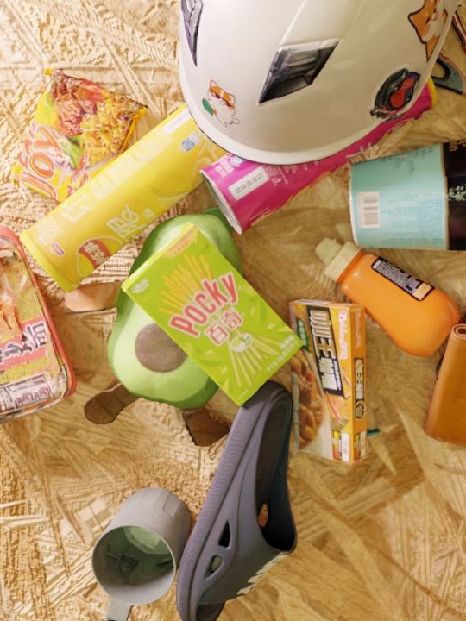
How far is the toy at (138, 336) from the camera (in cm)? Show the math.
Opposite edges: (212, 208), (170, 406)
Physical size parallel to the image plane ≈ 19.8 cm
Apparent size = √((212 − 170)² + (406 − 208)²) = 202 px
Focal length ≈ 790 px
Distance from the camera = focal length × physical size / apparent size = 790 × 19.8 / 202 = 77.4 cm
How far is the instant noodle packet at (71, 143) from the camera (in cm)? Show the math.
Opposite edges: (97, 84), (47, 198)
Physical size parallel to the image plane ≈ 12.3 cm
Apparent size = √((97 − 47)² + (198 − 84)²) = 124 px
Distance from the camera = focal length × physical size / apparent size = 790 × 12.3 / 124 = 78.4 cm
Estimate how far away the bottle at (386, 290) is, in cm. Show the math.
Opposite edges: (323, 238), (437, 350)
Physical size parallel to the image plane ≈ 15.3 cm
Apparent size = √((437 − 323)² + (350 − 238)²) = 160 px
Distance from the camera = focal length × physical size / apparent size = 790 × 15.3 / 160 = 75.5 cm
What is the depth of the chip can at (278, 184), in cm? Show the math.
Opposite edges: (224, 216), (432, 79)
Physical size parallel to the image plane ≈ 22.5 cm
Apparent size = √((432 − 224)² + (216 − 79)²) = 249 px
Distance from the camera = focal length × physical size / apparent size = 790 × 22.5 / 249 = 71.4 cm
